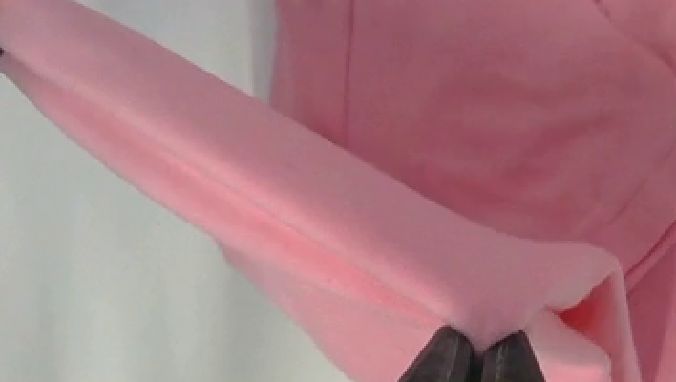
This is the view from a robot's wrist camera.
I'd like the distance from the camera to the surface at (268, 249). Report lengths in inches. Leave out the unit. 7.8
Estimate the camera's range to the surface at (92, 233). Report lengths in inches. Leave out the unit. 21.8
Say the depth of the surface at (42, 27). Report lengths in inches. Leave out the unit. 10.5
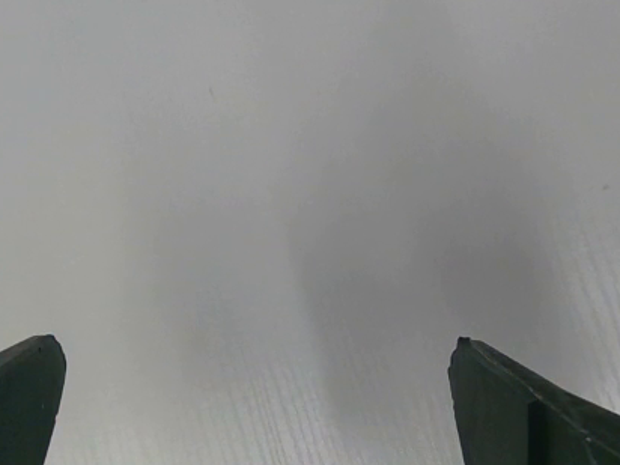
I'd like the distance from the camera to the surface at (325, 35). Report lengths in inches. Leave out the unit. 9.4
Estimate the camera's range to the surface at (556, 390). Report lengths in inches. Leave out the unit. 4.3
Say the depth of the surface at (77, 82). Report lengths in inches. Leave out the unit. 10.7
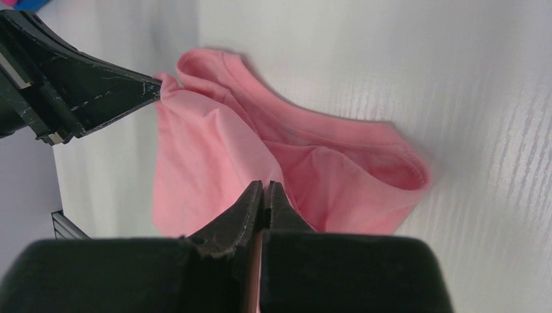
I'd like the distance from the camera to the surface at (510, 135). Report lengths in inches. Leave out the unit. 5.8
Estimate the camera's range to the surface at (353, 36). Report lengths in inches. Leave out the unit. 7.3
Say the depth of the surface at (425, 120). Report lengths in inches. Leave out the unit. 6.6
